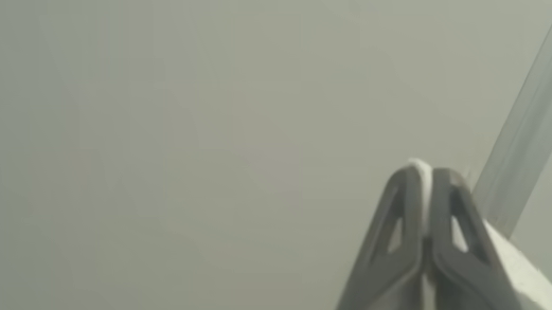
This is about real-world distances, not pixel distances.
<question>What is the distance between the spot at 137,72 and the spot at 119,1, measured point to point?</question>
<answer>approximately 5.4 centimeters</answer>
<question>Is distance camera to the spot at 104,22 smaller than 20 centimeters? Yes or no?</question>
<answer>no</answer>
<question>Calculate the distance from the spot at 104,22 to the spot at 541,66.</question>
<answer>approximately 39.1 centimeters</answer>
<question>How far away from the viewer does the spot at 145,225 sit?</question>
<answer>approximately 48.3 centimeters</answer>
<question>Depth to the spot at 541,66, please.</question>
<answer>approximately 48.3 centimeters</answer>
